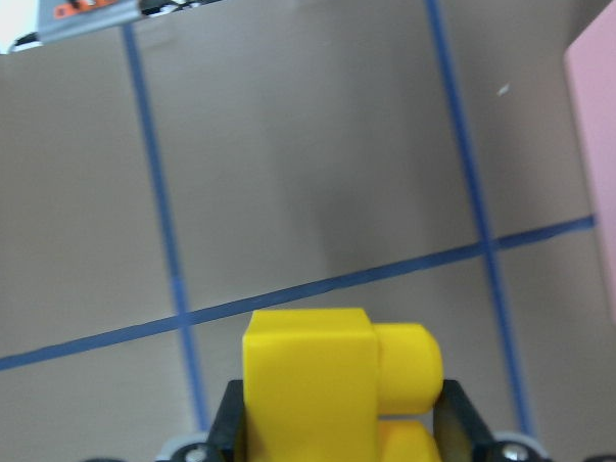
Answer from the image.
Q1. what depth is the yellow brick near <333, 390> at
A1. 0.136 meters.

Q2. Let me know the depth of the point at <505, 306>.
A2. 0.375 meters.

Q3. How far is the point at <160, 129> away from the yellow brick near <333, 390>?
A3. 0.285 meters.

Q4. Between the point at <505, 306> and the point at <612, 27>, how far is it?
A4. 0.212 meters.

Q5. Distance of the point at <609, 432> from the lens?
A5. 0.379 meters.

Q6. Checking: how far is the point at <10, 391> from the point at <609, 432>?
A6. 0.462 meters.

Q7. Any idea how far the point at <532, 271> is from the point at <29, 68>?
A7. 0.421 meters.

